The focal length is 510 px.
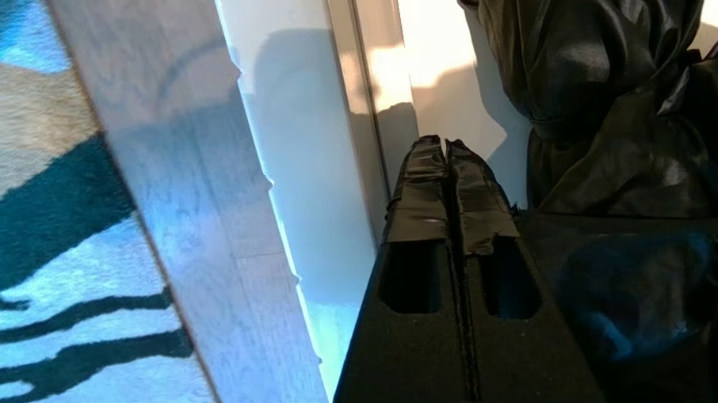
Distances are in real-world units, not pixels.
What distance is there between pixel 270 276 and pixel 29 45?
331 mm

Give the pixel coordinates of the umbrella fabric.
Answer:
(597, 16)

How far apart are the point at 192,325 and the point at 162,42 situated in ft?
1.086

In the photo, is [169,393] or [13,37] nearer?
[13,37]

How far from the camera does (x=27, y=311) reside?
621 mm

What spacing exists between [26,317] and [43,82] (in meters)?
0.287

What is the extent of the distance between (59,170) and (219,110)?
18.2 centimetres

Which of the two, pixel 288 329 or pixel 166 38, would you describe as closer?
pixel 166 38

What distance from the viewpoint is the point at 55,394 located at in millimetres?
672

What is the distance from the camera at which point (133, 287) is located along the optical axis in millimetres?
604

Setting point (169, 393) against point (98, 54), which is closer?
point (98, 54)

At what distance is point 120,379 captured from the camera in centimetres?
66.1

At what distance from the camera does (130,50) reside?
0.498m

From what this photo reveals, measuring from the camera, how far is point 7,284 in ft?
1.989

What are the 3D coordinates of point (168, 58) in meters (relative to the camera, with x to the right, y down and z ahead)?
(-0.183, -0.139, 0.500)

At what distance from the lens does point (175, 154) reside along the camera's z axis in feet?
1.778

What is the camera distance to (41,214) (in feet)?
1.863

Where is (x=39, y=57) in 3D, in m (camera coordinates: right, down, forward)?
(-0.303, -0.138, 0.500)
